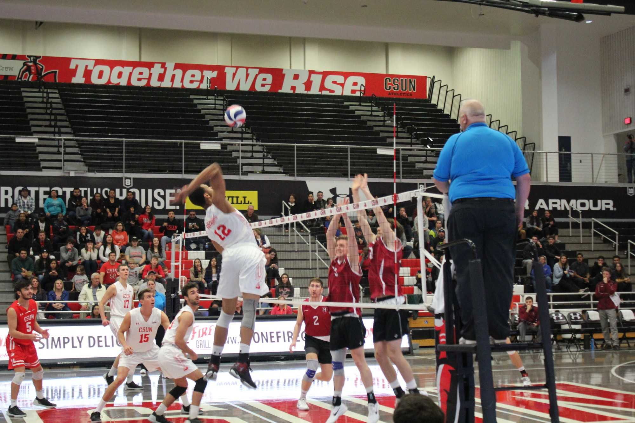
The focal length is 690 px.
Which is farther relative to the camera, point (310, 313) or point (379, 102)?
point (379, 102)

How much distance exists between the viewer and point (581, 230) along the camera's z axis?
2394cm

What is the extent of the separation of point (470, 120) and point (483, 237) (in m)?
0.88

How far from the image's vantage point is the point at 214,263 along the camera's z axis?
1619cm

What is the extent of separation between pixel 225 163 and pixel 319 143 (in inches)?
199

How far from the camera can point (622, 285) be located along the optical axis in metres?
20.0

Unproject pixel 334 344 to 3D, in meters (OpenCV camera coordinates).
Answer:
(0.21, 1.63, 8.48)

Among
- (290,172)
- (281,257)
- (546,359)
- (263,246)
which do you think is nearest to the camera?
(546,359)

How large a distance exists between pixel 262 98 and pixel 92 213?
37.3 feet

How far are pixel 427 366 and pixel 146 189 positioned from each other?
10969 millimetres

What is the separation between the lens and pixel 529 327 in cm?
1678

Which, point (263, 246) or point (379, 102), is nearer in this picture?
point (263, 246)

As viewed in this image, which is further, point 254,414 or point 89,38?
point 89,38

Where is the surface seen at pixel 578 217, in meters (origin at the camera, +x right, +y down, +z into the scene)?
(9.43, 0.22, 24.98)

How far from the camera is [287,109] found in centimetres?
2828

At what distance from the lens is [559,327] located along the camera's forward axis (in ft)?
57.7

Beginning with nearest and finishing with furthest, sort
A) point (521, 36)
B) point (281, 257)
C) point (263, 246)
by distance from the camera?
point (263, 246), point (281, 257), point (521, 36)

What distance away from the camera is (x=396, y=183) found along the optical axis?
23000mm

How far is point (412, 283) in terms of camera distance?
54.4ft

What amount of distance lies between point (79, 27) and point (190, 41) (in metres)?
4.87

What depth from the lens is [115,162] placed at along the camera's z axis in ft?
71.0

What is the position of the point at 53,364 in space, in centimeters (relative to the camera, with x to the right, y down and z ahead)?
(-560, 324, 1471)

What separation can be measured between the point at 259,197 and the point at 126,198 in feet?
14.1
